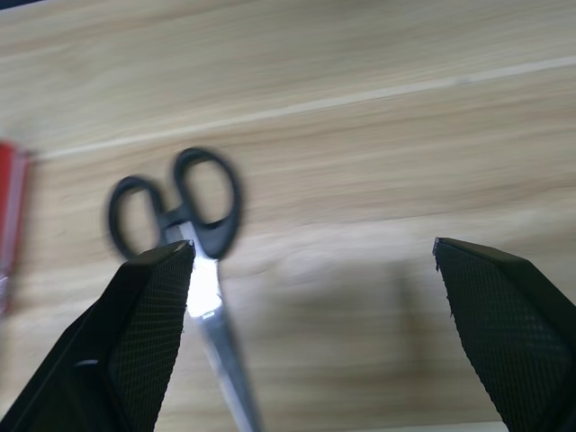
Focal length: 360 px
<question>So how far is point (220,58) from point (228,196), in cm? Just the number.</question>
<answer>7.6</answer>
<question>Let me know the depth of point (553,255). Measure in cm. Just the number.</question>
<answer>13.4</answer>
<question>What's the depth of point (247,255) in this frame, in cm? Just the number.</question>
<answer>16.4</answer>
